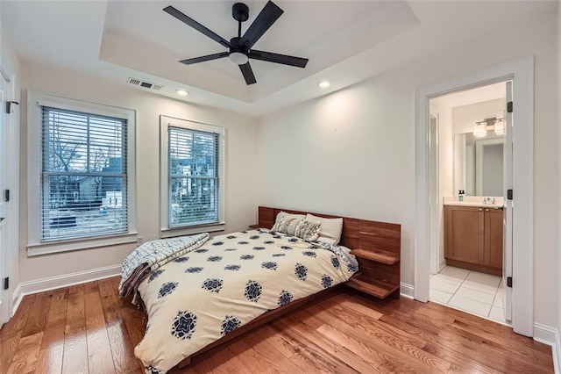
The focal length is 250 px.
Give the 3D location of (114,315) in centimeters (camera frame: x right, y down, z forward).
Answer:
(-154, 119, 228)

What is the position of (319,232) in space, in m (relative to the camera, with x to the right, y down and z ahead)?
(0.50, 0.58, 3.15)

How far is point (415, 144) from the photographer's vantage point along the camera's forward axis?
2586 mm

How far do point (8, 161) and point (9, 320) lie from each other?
4.59 feet

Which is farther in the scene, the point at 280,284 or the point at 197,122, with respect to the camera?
the point at 197,122

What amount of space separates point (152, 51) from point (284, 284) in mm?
2957

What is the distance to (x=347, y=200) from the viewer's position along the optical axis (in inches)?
127

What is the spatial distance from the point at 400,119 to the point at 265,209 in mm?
2598

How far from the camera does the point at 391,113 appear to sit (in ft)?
9.18

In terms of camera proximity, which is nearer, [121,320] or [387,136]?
[121,320]

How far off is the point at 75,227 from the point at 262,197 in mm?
2748

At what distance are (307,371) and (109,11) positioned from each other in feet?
11.0

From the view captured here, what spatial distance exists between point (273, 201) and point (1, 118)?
3338mm

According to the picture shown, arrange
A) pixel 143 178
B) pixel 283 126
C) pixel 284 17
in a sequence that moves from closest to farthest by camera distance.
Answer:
pixel 284 17 < pixel 143 178 < pixel 283 126

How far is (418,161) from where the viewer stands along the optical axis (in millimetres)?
2572

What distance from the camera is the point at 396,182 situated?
275 centimetres

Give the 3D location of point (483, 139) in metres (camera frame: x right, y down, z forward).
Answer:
(3.16, -0.74, 3.83)

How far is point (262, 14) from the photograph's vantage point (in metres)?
1.79

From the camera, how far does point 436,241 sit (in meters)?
3.38

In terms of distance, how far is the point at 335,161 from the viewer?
3.38m

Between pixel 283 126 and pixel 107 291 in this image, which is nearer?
pixel 107 291

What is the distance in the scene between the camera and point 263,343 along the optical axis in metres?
1.89

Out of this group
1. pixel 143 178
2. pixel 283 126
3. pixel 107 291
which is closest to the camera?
pixel 107 291
